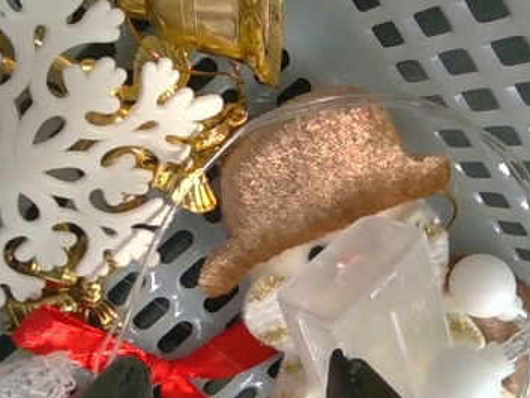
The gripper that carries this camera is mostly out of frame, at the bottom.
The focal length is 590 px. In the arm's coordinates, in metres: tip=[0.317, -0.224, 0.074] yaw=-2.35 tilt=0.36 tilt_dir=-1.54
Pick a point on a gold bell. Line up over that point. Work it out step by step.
Gold bell: pixel (213, 0)
Where the gripper would land: (197, 288)
Offset right in the image ≈ 0.001 m
Offset up in the image ≈ 0.064 m
Image right, in the arm's axes = (cos(yaw), sin(yaw)) = (cos(-2.35), sin(-2.35)) = (-0.703, -0.711)
Image up, in the arm's axes = (-sin(yaw), cos(yaw)) = (0.711, -0.703)
Move = offset right × image right + offset up × image up = 0.001 × (-0.703, -0.711) + 0.064 × (0.711, -0.703) = (0.045, -0.046) m
Target = tip + move = (0.317, -0.224) + (0.045, -0.046) = (0.362, -0.270) m
Distance to move = √(0.045² + (-0.046)²) = 0.064 m
Lined up before the move (within 0.02 m)? 0.064 ≥ 0.02, so no
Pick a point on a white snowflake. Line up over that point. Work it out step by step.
White snowflake: pixel (39, 164)
Where the gripper would land: (197, 288)
Offset right in the image ≈ -0.033 m
Offset up in the image ≈ 0.032 m
Image right, in the arm's axes = (cos(yaw), sin(yaw)) = (cos(-2.35), sin(-2.35)) = (-0.703, -0.711)
Image up, in the arm's axes = (-sin(yaw), cos(yaw)) = (0.711, -0.703)
Move = offset right × image right + offset up × image up = -0.033 × (-0.703, -0.711) + 0.032 × (0.711, -0.703) = (0.046, 0.001) m
Target = tip + move = (0.317, -0.224) + (0.046, 0.001) = (0.363, -0.223) m
Distance to move = √(0.046² + 0.001²) = 0.046 m
Lined up before the move (within 0.02 m)? 0.046 ≥ 0.02, so no
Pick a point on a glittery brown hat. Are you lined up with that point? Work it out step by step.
Glittery brown hat: pixel (326, 168)
Where the gripper would land: (197, 288)
Offset right in the image ≈ 0.027 m
Offset up in the image ≈ 0.030 m
Image right, in the arm's axes = (cos(yaw), sin(yaw)) = (cos(-2.35), sin(-2.35)) = (-0.703, -0.711)
Image up, in the arm's axes = (-sin(yaw), cos(yaw)) = (0.711, -0.703)
Move = offset right × image right + offset up × image up = 0.027 × (-0.703, -0.711) + 0.030 × (0.711, -0.703) = (0.002, -0.040) m
Target = tip + move = (0.317, -0.224) + (0.002, -0.040) = (0.319, -0.264) m
Distance to move = √(0.002² + (-0.040)²) = 0.040 m
Lined up (within 0.02 m)? 0.040 ≥ 0.02, so no
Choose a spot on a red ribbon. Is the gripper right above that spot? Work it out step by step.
Red ribbon: pixel (47, 331)
Where the gripper would land: (197, 288)
Offset right in the image ≈ -0.035 m
Offset up in the image ≈ -0.008 m
Image right, in the arm's axes = (cos(yaw), sin(yaw)) = (cos(-2.35), sin(-2.35)) = (-0.703, -0.711)
Image up, in the arm's axes = (-sin(yaw), cos(yaw)) = (0.711, -0.703)
Move = offset right × image right + offset up × image up = -0.035 × (-0.703, -0.711) + (-0.008) × (0.711, -0.703) = (0.019, 0.031) m
Target = tip + move = (0.317, -0.224) + (0.019, 0.031) = (0.336, -0.193) m
Distance to move = √(0.019² + 0.031²) = 0.036 m
Lined up (within 0.02 m)? 0.036 ≥ 0.02, so no
